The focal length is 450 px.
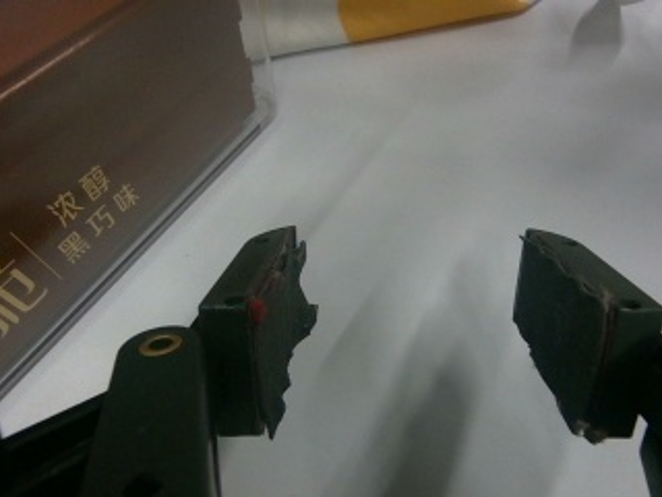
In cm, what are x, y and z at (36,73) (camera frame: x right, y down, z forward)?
(-5.7, -3.4, 9.2)

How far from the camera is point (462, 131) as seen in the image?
16.9cm

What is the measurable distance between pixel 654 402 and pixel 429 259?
0.081 meters

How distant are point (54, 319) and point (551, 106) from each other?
18.6 centimetres

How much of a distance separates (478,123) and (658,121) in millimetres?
76

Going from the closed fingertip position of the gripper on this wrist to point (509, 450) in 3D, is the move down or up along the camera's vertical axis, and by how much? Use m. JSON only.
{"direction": "down", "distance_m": 0.044}

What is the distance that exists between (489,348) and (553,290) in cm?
4.9

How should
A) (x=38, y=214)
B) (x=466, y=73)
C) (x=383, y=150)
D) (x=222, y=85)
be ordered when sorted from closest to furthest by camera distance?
(x=38, y=214), (x=222, y=85), (x=383, y=150), (x=466, y=73)

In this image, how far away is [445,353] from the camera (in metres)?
0.124

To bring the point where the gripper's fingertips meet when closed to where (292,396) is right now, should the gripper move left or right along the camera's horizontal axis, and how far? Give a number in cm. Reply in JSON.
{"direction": "left", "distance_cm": 2.9}

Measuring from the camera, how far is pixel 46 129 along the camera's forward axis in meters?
0.098

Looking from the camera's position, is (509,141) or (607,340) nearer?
(607,340)

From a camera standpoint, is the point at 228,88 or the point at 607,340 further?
the point at 228,88

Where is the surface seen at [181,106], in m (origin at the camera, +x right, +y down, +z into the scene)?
(-0.041, -0.039, 0.128)

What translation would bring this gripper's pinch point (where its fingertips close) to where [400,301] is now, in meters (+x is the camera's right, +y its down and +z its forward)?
(0.002, 0.008, 0.021)

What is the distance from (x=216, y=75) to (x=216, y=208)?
1.62 inches

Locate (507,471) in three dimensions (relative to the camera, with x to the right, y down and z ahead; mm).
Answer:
(44, 56, 109)

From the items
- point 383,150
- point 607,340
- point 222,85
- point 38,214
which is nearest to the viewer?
point 607,340

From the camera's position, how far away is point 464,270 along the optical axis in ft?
0.453

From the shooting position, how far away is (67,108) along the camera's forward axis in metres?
0.100

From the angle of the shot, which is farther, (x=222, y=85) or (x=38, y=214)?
(x=222, y=85)

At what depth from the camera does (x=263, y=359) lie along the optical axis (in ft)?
0.247

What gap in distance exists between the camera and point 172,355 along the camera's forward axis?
0.222ft

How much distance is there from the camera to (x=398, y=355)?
0.409 feet

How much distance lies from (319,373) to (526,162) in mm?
107

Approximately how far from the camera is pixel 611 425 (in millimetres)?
70

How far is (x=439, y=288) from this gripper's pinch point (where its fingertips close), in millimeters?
27
